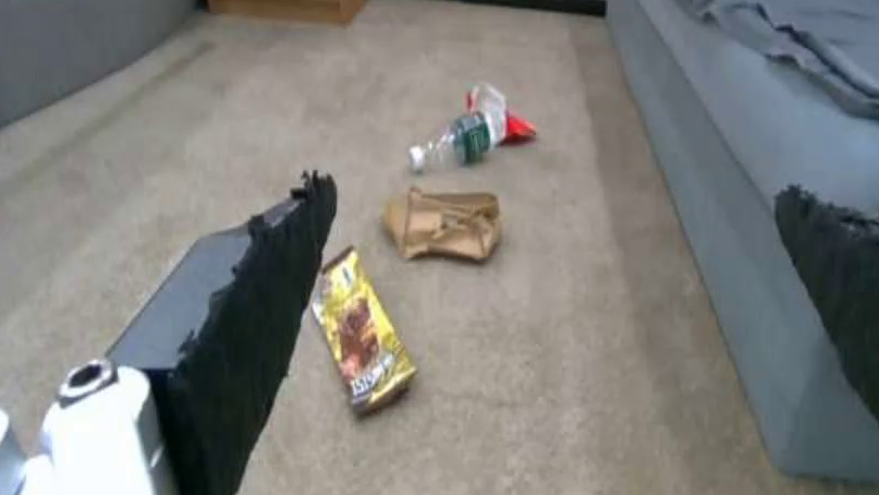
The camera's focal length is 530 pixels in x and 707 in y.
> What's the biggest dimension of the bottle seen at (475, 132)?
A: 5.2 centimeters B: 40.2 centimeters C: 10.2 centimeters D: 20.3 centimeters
D: 20.3 centimeters
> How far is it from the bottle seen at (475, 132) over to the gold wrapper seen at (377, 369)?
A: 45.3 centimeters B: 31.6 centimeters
A: 45.3 centimeters
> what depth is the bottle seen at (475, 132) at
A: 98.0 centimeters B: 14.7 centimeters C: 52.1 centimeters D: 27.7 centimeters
A: 98.0 centimeters
